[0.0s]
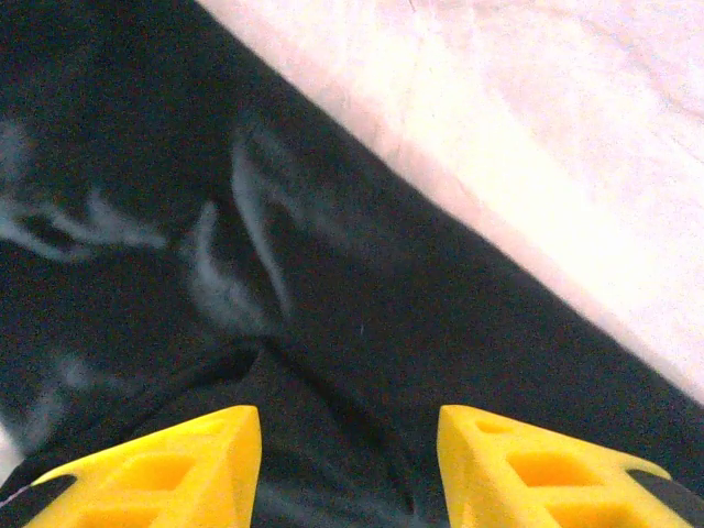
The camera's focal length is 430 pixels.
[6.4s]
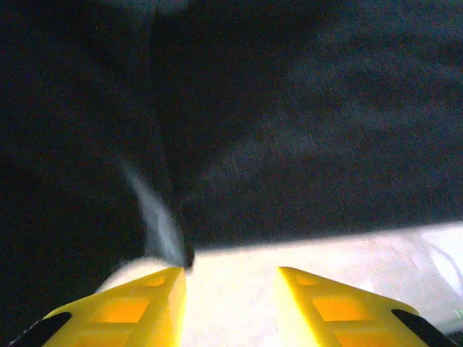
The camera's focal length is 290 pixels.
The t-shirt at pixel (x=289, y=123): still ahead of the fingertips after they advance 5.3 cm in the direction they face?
Nope.
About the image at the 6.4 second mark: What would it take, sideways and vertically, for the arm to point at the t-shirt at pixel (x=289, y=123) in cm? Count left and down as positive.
(-2.2, -4.4)
